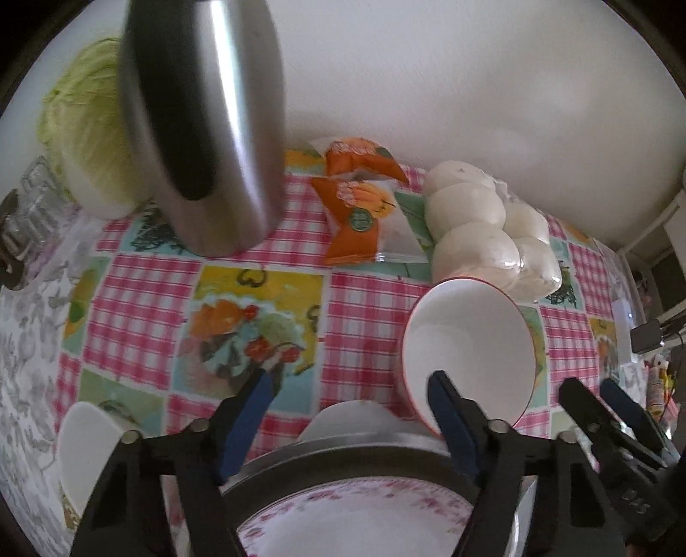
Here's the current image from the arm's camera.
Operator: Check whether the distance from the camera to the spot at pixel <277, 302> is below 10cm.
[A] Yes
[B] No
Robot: B
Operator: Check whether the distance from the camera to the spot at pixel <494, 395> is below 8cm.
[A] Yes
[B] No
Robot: B
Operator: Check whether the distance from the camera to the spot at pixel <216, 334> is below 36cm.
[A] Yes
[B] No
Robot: A
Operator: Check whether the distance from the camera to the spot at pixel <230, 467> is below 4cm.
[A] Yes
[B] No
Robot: B
